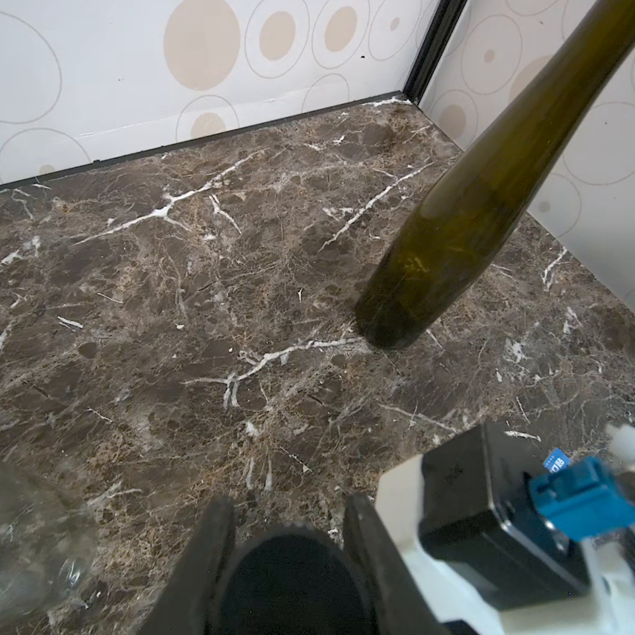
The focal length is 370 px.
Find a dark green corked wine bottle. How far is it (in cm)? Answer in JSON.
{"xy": [456, 231], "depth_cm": 27.1}
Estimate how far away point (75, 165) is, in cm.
48.3
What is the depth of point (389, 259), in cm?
33.8
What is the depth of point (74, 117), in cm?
44.6
